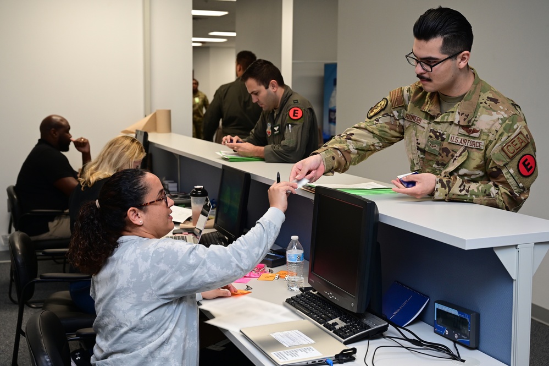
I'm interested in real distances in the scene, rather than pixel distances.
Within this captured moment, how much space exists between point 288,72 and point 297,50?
1859 mm

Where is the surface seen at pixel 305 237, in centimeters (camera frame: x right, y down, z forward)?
(14, 24, 240)

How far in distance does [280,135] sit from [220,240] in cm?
106

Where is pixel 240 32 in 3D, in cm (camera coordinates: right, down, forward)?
(-50, -224, 802)

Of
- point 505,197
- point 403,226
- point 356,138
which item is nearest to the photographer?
point 403,226

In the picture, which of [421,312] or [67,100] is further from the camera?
[67,100]

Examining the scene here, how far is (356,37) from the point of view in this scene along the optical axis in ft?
15.8

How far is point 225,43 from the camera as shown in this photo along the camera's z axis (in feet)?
45.2

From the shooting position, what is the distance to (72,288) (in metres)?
2.45

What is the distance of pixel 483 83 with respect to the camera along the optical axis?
5.97 feet

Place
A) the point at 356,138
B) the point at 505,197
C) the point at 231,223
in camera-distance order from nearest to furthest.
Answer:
1. the point at 505,197
2. the point at 356,138
3. the point at 231,223

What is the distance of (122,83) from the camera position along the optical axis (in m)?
5.07

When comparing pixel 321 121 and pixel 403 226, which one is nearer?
pixel 403 226

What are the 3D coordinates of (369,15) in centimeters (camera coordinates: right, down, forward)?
(82, -145, 466)

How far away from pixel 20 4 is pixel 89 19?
22.4 inches

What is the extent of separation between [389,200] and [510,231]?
47cm

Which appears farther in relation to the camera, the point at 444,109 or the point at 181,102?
the point at 181,102

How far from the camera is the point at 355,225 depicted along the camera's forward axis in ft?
5.25

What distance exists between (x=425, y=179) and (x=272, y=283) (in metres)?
0.76

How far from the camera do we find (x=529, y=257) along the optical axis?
1333 mm

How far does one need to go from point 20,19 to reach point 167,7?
128 centimetres

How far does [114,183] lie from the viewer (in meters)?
1.65

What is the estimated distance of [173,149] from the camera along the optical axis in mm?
3590
